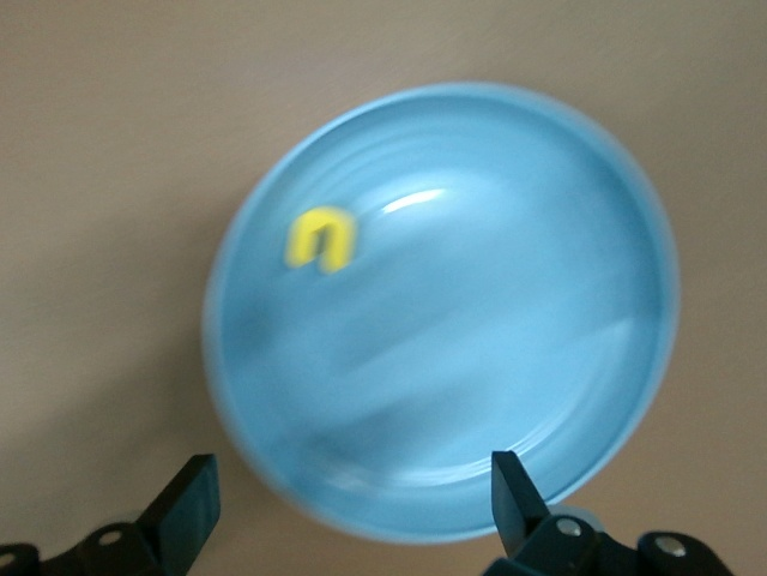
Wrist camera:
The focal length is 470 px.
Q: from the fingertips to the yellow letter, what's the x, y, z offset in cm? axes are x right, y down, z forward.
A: (-1.1, -8.7, 2.6)
